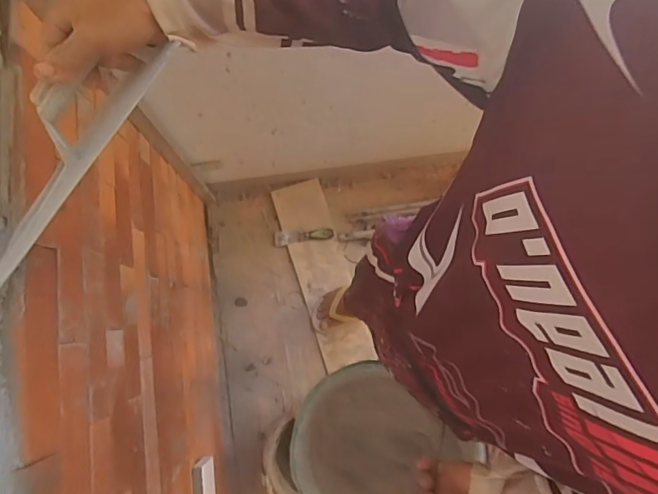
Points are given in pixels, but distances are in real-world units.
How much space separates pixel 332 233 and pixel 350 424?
2.413ft

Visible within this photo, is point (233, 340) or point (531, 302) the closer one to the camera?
point (531, 302)

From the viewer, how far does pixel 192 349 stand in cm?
113.0

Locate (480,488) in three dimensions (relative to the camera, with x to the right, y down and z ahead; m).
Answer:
(0.144, 0.231, 0.458)

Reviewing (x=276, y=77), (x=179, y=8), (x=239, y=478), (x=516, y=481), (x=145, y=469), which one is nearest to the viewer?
(x=179, y=8)

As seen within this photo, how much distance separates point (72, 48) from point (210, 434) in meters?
1.197

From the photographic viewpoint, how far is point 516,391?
33.2cm

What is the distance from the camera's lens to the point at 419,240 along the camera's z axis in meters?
0.428

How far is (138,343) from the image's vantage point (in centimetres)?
78.0

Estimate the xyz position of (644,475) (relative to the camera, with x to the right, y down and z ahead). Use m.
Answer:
(0.162, 0.117, 0.250)

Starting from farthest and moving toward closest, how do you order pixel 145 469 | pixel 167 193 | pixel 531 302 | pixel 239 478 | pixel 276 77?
pixel 239 478 > pixel 167 193 > pixel 276 77 > pixel 145 469 > pixel 531 302

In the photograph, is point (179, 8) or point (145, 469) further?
point (145, 469)

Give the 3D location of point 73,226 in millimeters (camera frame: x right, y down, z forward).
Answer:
(-344, -28, 601)

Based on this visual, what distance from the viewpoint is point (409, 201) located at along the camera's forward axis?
148.4cm

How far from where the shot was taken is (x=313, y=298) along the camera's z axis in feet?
4.663

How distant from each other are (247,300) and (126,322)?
0.669 m

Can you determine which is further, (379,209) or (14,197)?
(379,209)

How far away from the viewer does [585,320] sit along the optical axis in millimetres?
243

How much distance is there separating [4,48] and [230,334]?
100.6 centimetres

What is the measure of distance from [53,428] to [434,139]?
103.4 cm

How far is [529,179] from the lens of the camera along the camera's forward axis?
264 mm

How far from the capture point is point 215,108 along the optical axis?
93.7 cm

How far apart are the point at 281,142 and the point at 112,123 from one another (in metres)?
0.724
